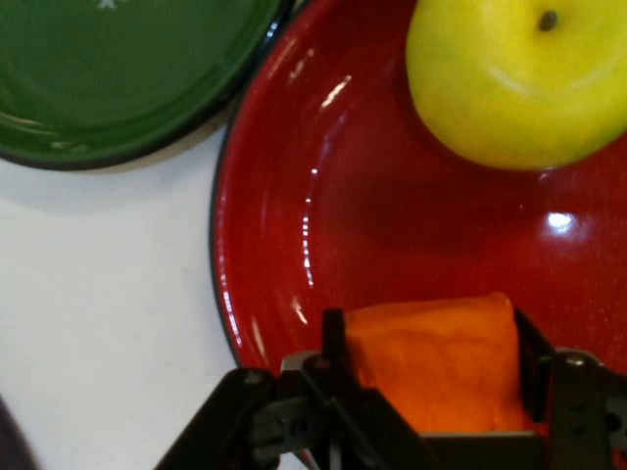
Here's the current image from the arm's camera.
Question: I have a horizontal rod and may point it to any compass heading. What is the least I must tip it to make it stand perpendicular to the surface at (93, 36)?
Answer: 90 degrees.

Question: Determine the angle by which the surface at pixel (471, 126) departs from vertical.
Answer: 38 degrees.

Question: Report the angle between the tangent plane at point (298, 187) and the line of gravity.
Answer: 59 degrees.

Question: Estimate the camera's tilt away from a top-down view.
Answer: 14 degrees.

